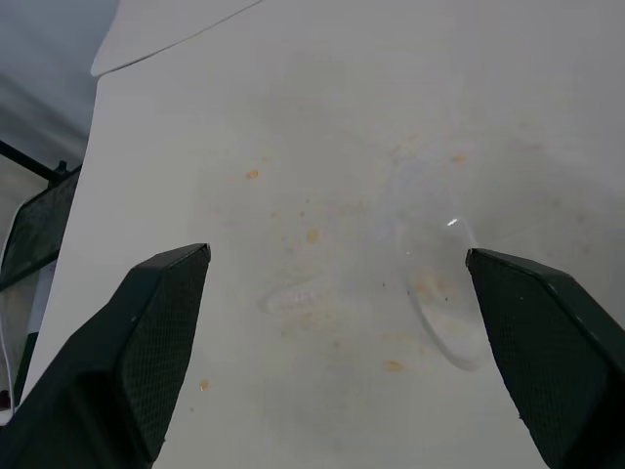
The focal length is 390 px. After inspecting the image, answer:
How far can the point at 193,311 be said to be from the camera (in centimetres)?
8.8

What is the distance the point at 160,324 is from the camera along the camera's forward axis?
6.9 cm

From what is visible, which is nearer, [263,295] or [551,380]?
[551,380]

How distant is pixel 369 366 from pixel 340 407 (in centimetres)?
1.9

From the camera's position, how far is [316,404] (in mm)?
152

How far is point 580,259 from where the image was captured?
137 mm

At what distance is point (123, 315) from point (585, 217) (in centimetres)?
15.8

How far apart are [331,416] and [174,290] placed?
9.8 cm

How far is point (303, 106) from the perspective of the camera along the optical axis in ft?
0.820

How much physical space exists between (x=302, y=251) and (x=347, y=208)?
0.031m

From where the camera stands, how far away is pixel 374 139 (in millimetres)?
210

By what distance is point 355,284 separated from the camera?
0.171 m

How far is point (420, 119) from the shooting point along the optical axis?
20.2 centimetres

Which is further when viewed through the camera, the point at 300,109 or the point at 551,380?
the point at 300,109

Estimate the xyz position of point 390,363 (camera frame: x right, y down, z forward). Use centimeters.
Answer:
(3.0, 5.0, 14.7)

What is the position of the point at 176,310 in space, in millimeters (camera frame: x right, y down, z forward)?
(-27, 15, 77)

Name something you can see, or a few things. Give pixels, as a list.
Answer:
- funnel (439, 292)

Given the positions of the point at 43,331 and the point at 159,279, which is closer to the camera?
the point at 159,279
